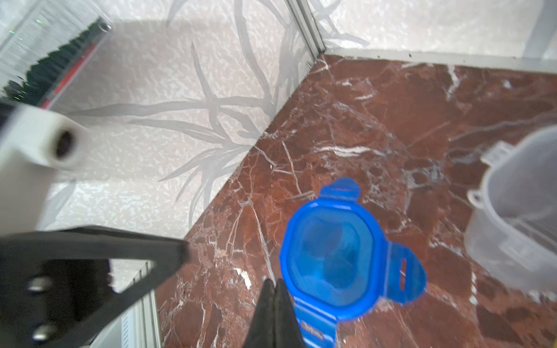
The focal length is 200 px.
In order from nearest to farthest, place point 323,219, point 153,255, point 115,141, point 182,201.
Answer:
point 153,255 < point 323,219 < point 115,141 < point 182,201

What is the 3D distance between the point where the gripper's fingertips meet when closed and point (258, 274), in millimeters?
275

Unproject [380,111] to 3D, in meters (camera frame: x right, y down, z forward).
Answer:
(0.189, -0.103, 0.341)

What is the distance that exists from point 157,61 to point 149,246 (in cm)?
38.8

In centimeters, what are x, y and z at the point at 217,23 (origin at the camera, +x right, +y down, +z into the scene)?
(-11.3, -29.3, 40.4)

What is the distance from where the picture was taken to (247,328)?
317 millimetres

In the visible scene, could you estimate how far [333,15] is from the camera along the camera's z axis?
0.432 m

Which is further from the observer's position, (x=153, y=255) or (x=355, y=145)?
(x=355, y=145)

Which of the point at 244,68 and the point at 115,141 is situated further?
the point at 244,68

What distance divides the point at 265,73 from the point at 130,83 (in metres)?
0.298

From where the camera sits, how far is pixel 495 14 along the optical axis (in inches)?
10.23

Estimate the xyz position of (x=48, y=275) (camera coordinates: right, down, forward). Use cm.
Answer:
(-11.6, 4.8, 10.1)

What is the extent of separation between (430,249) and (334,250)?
6.38 inches

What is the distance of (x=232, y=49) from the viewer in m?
0.441

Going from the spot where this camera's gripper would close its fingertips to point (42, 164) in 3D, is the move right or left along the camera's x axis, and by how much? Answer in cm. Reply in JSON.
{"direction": "left", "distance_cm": 14.4}

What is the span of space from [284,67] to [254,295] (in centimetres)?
50.7

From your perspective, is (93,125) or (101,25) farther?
(93,125)

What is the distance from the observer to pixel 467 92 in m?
0.276

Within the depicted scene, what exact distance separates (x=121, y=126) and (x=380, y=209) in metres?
0.495

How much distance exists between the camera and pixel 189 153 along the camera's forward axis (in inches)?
19.58

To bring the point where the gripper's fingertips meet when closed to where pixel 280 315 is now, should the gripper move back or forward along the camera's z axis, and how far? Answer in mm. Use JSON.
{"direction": "back", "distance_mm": 25}

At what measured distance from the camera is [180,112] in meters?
0.444

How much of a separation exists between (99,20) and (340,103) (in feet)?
1.279

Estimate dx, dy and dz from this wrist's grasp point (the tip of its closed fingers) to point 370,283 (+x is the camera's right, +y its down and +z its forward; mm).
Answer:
(65, 16, 34)

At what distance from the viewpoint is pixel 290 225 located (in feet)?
0.596

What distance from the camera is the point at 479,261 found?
0.656 ft

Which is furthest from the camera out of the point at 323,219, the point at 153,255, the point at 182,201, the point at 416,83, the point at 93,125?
the point at 182,201
